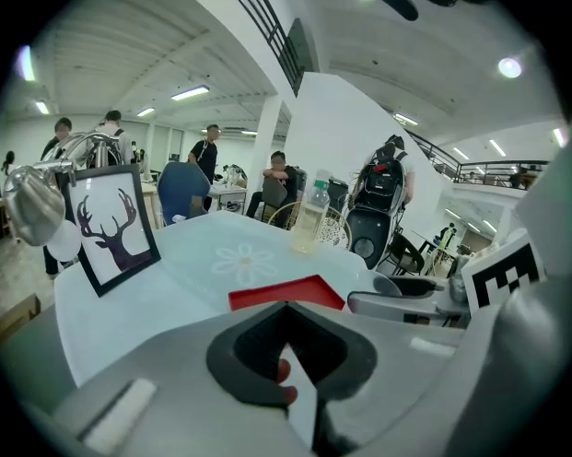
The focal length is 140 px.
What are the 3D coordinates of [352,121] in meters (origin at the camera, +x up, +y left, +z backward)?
(2.215, -1.361, -2.310)

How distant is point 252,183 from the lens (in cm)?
236.9

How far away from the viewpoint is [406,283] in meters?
0.159

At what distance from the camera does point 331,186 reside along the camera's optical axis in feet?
7.552

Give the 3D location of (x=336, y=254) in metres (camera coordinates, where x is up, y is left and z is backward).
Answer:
(-0.088, -0.170, -0.446)

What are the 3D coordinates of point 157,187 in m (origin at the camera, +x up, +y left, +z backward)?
(0.303, 0.925, -0.767)

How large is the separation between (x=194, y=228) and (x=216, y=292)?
10.52 inches

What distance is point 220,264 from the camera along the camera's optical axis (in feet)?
0.918

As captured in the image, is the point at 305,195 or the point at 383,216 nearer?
the point at 305,195

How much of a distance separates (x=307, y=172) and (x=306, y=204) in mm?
2729

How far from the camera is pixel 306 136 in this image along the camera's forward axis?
267.4 cm

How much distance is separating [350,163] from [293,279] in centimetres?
296.3

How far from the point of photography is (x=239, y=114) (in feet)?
10.675

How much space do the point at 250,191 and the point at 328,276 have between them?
2327 mm

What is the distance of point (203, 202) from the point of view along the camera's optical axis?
1.036 meters

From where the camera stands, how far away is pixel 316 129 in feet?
8.430

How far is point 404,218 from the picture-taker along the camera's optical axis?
2.215 metres

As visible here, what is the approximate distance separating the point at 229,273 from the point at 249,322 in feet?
0.727

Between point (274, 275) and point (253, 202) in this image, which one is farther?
point (253, 202)

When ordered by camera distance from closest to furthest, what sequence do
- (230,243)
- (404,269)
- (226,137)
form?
1. (230,243)
2. (404,269)
3. (226,137)

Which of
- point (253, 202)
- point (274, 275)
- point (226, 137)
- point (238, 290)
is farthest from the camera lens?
point (226, 137)

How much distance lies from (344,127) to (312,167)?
3.531 feet

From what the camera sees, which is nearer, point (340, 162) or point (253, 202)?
point (253, 202)
